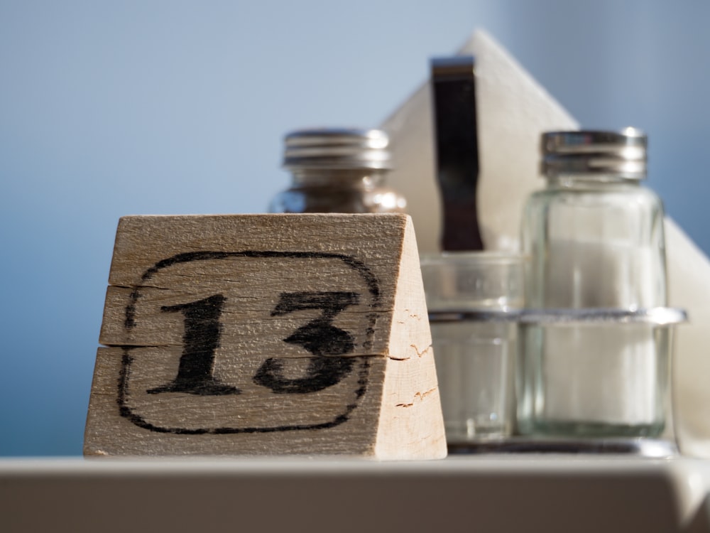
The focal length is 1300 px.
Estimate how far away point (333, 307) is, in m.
0.281
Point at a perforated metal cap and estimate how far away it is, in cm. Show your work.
Pixel: (337, 149)
Endpoints: (285, 148), (388, 151)
Apparent size = √((388 − 285)² + (151 − 148)²) = 103 px
Actual size ≈ 3.1 cm
Distance = focal length × actual size / apparent size = 1300 × 3.1 / 103 = 39.1 cm
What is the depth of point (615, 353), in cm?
39.4
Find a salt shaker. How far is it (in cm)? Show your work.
Pixel: (594, 273)
Endpoints: (592, 435), (594, 132)
Apparent size = √((594 − 592)² + (435 − 132)²) = 303 px
Actual size ≈ 9.4 cm
Distance = focal length × actual size / apparent size = 1300 × 9.4 / 303 = 40.3 cm
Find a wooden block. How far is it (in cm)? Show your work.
Pixel: (265, 340)
Endpoints: (101, 340), (430, 340)
Apparent size = 430 − 101 = 329 px
Actual size ≈ 7.2 cm
Distance = focal length × actual size / apparent size = 1300 × 7.2 / 329 = 28.4 cm
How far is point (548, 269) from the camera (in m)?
0.408
